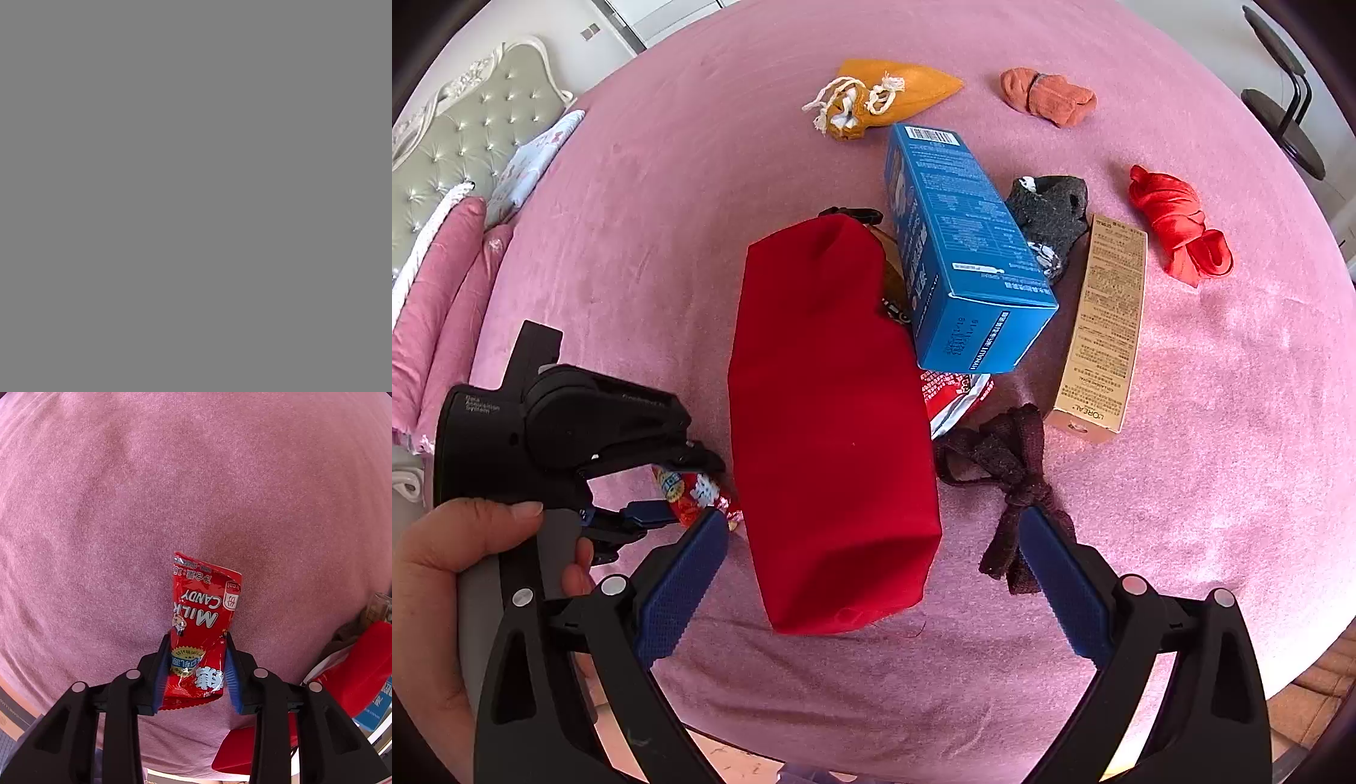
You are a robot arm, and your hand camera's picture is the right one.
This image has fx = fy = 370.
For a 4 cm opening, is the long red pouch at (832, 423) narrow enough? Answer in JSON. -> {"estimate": false}
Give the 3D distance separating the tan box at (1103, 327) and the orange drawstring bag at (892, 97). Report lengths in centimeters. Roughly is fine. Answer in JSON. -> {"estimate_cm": 24}
